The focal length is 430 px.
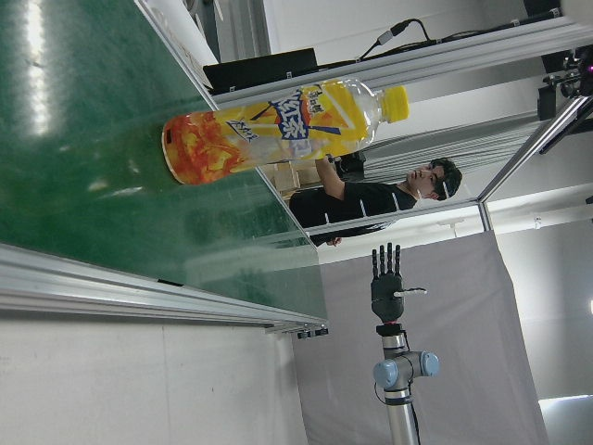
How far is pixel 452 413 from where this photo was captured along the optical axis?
1.551m

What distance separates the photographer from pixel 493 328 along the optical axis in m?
1.614

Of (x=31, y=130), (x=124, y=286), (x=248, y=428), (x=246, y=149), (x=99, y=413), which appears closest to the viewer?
(x=31, y=130)

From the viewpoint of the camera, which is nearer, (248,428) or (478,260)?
(248,428)

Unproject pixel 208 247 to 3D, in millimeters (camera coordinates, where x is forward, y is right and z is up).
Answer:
(517, -108, -31)

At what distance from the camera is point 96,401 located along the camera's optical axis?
0.560 meters

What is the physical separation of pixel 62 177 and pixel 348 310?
1.555 metres

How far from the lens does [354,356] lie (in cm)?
169.0

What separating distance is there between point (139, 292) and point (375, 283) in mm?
1031

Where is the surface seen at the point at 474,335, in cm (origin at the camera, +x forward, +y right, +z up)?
(161.9, 67.0, -42.7)

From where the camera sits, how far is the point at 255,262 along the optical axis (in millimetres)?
722

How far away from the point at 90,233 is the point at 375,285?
1084 millimetres

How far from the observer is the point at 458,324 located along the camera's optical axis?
164.1cm

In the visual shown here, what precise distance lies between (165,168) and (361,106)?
0.678 feet

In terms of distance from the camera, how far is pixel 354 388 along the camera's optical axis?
1659mm

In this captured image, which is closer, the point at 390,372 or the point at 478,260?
the point at 390,372

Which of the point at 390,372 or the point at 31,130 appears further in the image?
the point at 390,372

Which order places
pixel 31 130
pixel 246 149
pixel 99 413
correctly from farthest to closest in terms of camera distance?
pixel 99 413
pixel 246 149
pixel 31 130

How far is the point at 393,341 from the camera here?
1.222 m

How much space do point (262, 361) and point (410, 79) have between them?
90.9 cm

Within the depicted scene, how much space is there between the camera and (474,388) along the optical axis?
1.562 metres

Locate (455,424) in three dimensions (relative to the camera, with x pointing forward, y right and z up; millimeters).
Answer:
(1540, 568, -728)

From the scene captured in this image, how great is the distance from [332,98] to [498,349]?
1511 mm
